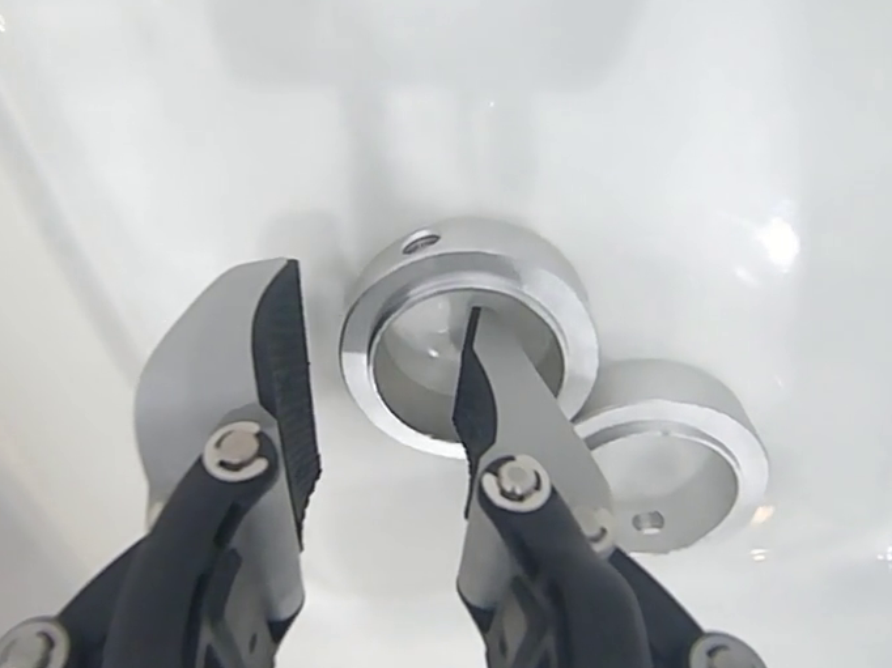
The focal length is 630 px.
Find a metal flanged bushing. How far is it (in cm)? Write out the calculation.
Pixel: (420, 289)
Opposite edges: (346, 378), (582, 289)
Size in the image = √((582 − 346)² + (378 − 289)²) = 252 px
Real size ≈ 4.8 cm
Distance = focal length × real size / size in the image = 630 × 4.8 / 252 = 12.0 cm
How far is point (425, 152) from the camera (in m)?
0.113
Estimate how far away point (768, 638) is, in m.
0.174
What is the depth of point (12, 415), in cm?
16.2
